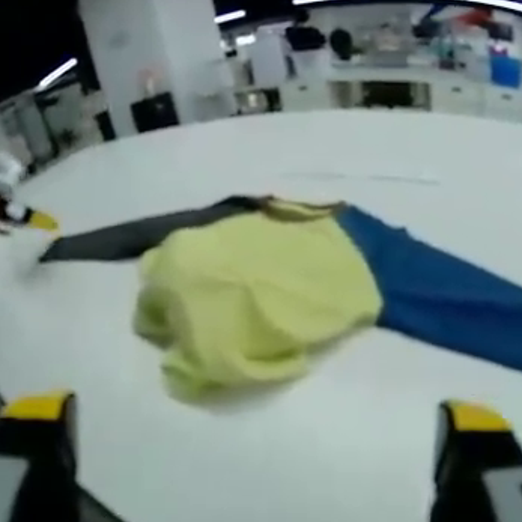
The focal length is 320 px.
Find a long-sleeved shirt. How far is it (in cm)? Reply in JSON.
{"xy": [125, 236], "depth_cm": 51.1}
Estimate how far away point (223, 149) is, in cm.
83.8
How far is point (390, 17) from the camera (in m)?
4.242
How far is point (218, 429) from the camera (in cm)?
21.7
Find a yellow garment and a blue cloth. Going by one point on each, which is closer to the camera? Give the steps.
Yellow garment: at (253, 294), depth ≈ 27.5 cm
Blue cloth: at (494, 309), depth ≈ 23.7 cm
Comparison: 23.7 < 27.5
Closer to the camera: blue cloth
